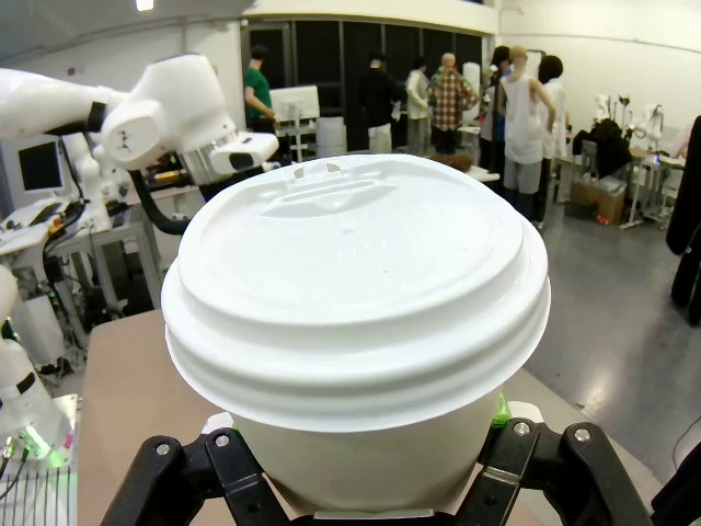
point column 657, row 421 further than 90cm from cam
Yes
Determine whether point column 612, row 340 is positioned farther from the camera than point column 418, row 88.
No
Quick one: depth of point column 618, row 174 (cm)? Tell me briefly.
Point column 618, row 174 sits 386cm from the camera.
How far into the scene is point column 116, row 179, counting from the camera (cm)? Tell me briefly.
Point column 116, row 179 lies at roughly 257cm from the camera.
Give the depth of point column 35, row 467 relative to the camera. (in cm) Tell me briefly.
The z-distance from the camera to point column 35, row 467 is 59cm.
